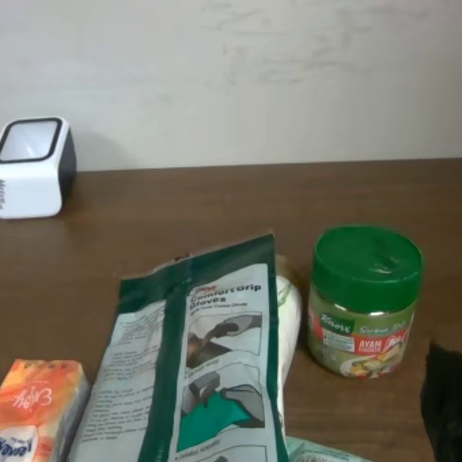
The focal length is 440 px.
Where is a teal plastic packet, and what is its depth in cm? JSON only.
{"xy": [182, 406], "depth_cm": 24.1}
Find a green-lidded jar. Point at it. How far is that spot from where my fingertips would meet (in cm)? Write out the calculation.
Where the fingertips would meet: at (194, 377), depth ~ 9.5 cm
Green-lidded jar: at (367, 269), depth ~ 26.4 cm
Ahead = object depth - fingertip depth = 26.4 - 9.5 = 16.9 cm
Right of the fingertips ~ 10.3 cm
Down from the fingertips ~ -0.2 cm
Distance = sqrt(ahead**2 + right**2 + down**2) = sqrt(16.9**2 + 10.3**2 + (-0.2)**2) = 19.8 cm
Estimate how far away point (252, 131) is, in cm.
60.5
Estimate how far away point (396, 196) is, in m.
0.518
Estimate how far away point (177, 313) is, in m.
0.314
